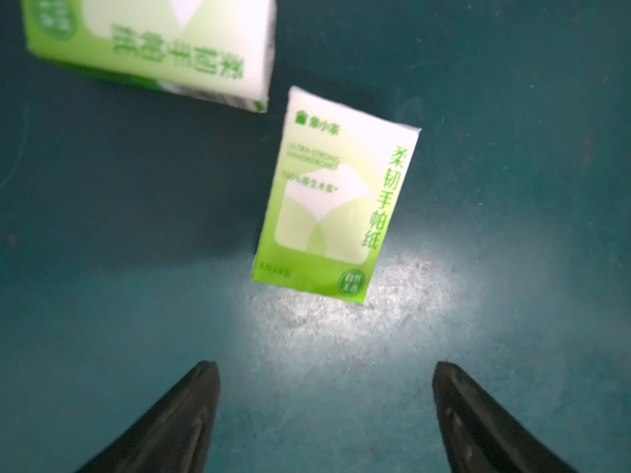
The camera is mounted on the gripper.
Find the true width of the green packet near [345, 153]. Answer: 4.8 cm
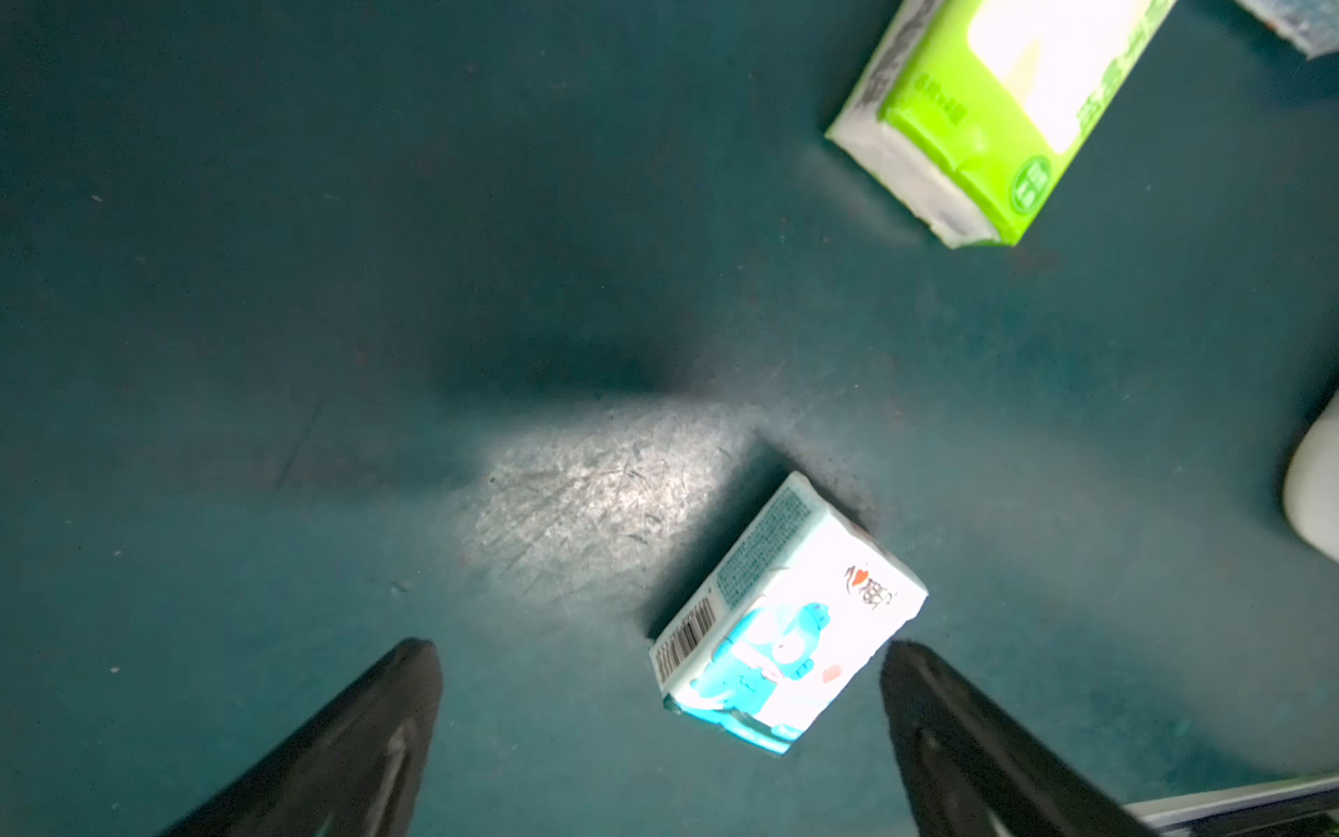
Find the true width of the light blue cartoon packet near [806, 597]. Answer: 7.1 cm
